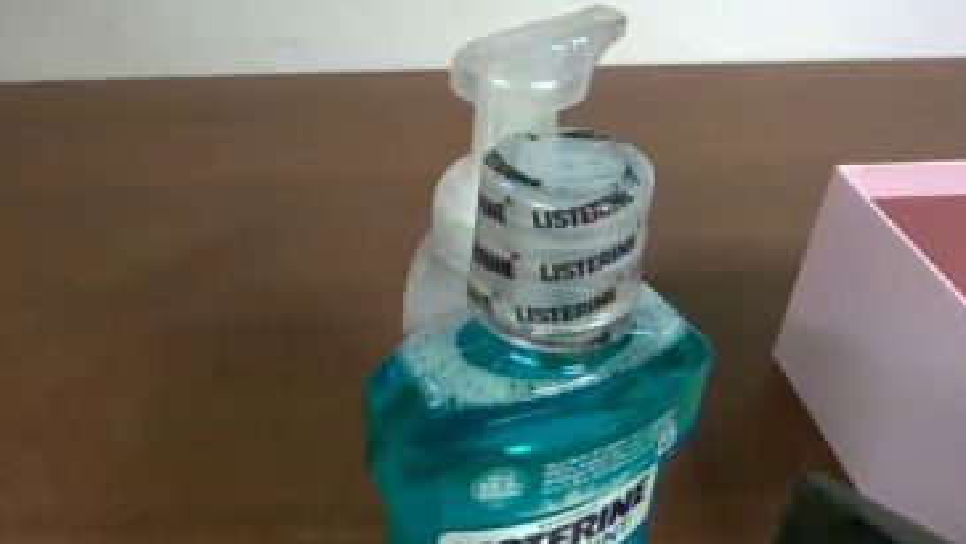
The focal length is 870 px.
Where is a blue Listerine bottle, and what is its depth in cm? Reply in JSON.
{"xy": [534, 394], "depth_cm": 16.5}
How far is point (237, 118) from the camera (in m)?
0.56
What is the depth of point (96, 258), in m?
0.44
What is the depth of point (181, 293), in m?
0.41
